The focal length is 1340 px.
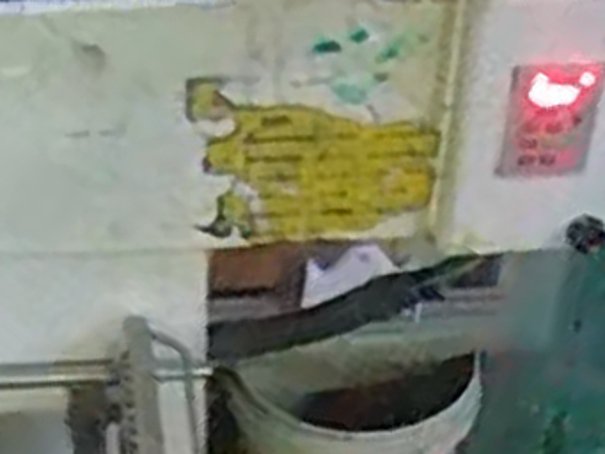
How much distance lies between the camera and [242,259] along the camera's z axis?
1.624 metres

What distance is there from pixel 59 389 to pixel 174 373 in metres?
0.091

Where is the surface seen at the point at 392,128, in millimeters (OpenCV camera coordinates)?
(62, -67, 922)

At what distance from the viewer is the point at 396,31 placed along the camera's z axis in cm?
88.3

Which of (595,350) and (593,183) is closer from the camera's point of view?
(593,183)

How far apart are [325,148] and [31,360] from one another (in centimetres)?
26.8

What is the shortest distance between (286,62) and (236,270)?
773mm

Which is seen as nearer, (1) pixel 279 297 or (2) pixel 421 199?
(2) pixel 421 199

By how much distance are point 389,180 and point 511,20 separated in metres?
0.145

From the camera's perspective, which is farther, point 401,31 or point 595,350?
point 595,350

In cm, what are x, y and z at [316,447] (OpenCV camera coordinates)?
(1.6, 25.2, 152.6)

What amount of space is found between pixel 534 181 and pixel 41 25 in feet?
1.161

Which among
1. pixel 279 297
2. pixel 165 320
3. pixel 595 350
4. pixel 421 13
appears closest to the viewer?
pixel 421 13

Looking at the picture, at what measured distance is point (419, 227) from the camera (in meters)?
0.977

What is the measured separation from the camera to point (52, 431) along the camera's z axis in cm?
102.4

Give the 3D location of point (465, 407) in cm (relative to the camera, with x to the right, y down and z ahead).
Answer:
(19.5, 21.5, 160.8)

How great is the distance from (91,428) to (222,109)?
10.68 inches

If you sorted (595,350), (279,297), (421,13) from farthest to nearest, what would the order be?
(595,350), (279,297), (421,13)

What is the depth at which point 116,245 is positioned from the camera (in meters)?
0.943

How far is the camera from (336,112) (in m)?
0.906

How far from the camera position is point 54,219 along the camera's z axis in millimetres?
922

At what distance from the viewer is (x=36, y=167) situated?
0.899 metres

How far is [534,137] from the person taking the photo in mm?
920
